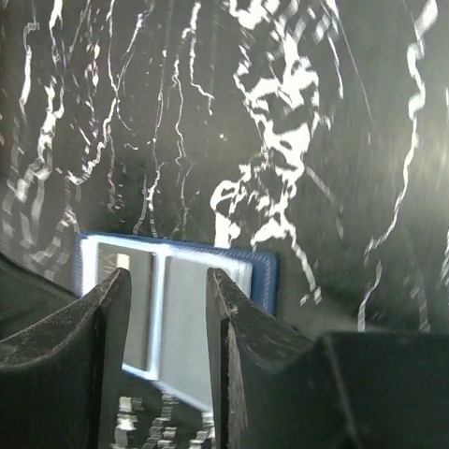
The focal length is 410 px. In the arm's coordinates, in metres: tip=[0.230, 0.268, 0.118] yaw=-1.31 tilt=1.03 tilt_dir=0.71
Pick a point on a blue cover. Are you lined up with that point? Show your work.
Blue cover: at (261, 259)
Going straight down, the gripper lands at: (276, 260)
Error right in the image ≈ -0.008 m
Error up in the image ≈ 0.001 m
Image right, in the arm's axes = (cos(yaw), sin(yaw)) = (cos(-1.31), sin(-1.31)) = (0.258, -0.966)
Image up, in the arm's axes = (-sin(yaw), cos(yaw)) = (0.966, 0.258)
Move = error right * image right + error up * image up = -0.008 * (0.258, -0.966) + 0.001 * (0.966, 0.258) = (-0.001, 0.008) m
Goal = tip + move = (0.230, 0.268) + (-0.001, 0.008) = (0.229, 0.276) m
Distance to move = sqrt((-0.001)^2 + 0.008^2) = 0.008 m
Lined up (within 0.02 m)? 0.008 < 0.02, so yes
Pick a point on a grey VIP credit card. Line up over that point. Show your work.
Grey VIP credit card: at (115, 256)
Going straight down, the gripper lands at: (276, 260)
Error right in the image ≈ -0.123 m
Error up in the image ≈ 0.000 m
Image right, in the arm's axes = (cos(yaw), sin(yaw)) = (cos(-1.31), sin(-1.31)) = (0.258, -0.966)
Image up, in the arm's axes = (-sin(yaw), cos(yaw)) = (0.966, 0.258)
Move = error right * image right + error up * image up = -0.123 * (0.258, -0.966) + 0.000 * (0.966, 0.258) = (-0.032, 0.119) m
Goal = tip + move = (0.230, 0.268) + (-0.032, 0.119) = (0.198, 0.387) m
Distance to move = sqrt((-0.032)^2 + 0.119^2) = 0.123 m
Lined up before the move (within 0.02 m)? 0.123 >= 0.02, so no
